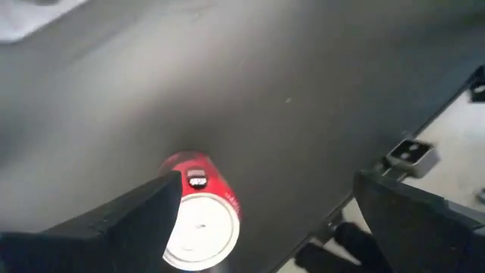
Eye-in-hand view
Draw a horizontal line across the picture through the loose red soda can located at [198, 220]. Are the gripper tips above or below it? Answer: above
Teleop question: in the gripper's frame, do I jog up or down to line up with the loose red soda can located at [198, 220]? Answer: down
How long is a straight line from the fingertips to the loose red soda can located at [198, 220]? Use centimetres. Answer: 6.4 centimetres
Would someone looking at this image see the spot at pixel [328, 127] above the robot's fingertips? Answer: yes
